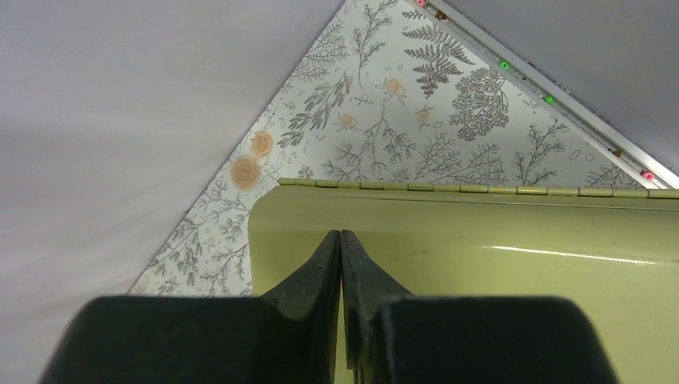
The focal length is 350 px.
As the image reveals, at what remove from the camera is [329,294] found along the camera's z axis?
87 millimetres

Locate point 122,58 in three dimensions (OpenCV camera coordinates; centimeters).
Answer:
(-14.9, -9.3, 23.3)

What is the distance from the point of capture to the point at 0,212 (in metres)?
0.248

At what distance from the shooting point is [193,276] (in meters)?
0.438

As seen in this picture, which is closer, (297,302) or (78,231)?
(297,302)

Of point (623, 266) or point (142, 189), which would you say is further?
point (142, 189)

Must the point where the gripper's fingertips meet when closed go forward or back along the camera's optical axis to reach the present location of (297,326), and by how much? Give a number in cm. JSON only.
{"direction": "back", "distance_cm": 10.6}

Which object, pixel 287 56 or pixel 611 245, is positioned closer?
pixel 611 245

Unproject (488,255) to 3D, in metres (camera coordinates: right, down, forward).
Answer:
(0.058, 0.024, 0.138)

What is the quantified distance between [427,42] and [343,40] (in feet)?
0.289

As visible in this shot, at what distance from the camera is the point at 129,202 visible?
0.344m

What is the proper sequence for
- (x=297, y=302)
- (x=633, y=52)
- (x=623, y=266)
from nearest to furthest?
(x=297, y=302) < (x=623, y=266) < (x=633, y=52)

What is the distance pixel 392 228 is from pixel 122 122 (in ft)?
0.783

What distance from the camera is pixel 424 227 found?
0.147 m

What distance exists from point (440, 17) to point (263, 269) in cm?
34.7

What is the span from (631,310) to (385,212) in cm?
9.8

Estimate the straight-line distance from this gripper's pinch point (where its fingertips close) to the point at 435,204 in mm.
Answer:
45

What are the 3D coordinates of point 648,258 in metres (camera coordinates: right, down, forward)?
(0.107, 0.022, 0.120)

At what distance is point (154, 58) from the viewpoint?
25.0 centimetres

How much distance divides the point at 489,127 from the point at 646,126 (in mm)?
140

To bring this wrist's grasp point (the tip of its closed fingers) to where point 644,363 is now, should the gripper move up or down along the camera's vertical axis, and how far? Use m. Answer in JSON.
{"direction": "down", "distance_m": 0.044}

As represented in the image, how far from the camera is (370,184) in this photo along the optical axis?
0.177 meters

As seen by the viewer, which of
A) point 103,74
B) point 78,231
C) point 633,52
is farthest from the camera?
point 78,231

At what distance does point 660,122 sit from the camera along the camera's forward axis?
301mm

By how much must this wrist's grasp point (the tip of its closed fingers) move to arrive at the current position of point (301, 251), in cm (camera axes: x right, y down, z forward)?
(-1.9, 0.8, 1.5)

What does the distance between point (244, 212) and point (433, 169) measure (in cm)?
22.2

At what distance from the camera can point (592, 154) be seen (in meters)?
0.296
